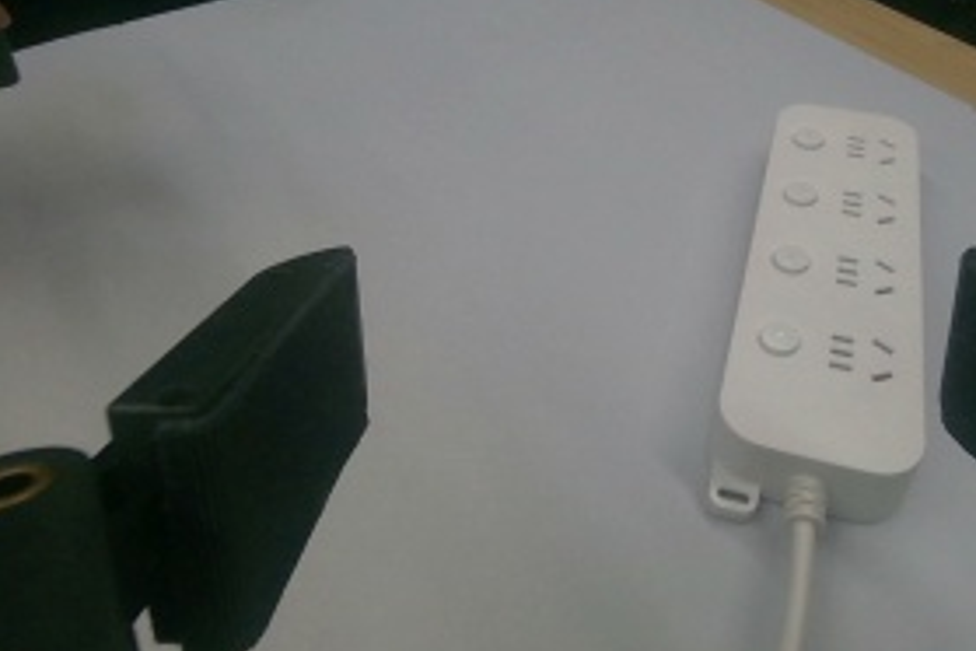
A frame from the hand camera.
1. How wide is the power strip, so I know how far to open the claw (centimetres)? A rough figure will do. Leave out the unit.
7
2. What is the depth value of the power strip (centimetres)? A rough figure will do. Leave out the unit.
25
